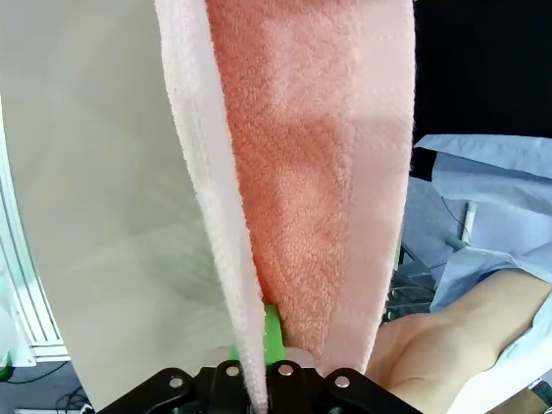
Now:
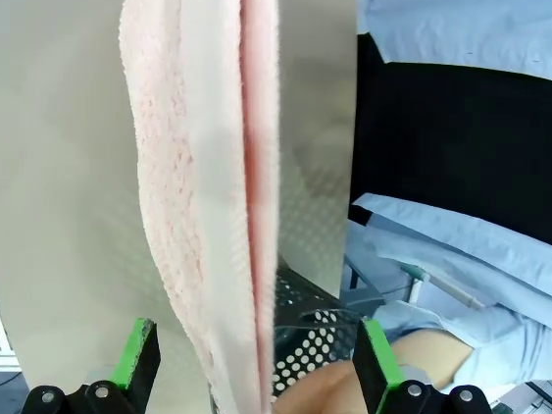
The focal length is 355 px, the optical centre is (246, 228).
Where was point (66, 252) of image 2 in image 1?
[116, 236]
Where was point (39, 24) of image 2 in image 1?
[75, 3]
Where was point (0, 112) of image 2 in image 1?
[39, 95]
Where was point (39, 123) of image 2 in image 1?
[82, 104]
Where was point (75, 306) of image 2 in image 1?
[128, 292]
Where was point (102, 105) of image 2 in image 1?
[148, 82]
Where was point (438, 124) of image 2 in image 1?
[495, 93]
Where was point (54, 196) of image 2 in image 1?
[102, 179]
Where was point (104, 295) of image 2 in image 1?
[157, 279]
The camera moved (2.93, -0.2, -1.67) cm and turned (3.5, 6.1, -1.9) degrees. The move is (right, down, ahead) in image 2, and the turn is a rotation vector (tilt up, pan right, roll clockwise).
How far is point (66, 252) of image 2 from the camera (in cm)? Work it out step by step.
In image 1: (116, 236)
Lens distortion: too large to triangulate
Depth ~ 46.8 cm
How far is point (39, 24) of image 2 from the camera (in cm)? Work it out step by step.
In image 1: (75, 3)
Lens distortion: too large to triangulate
Depth ~ 36.1 cm
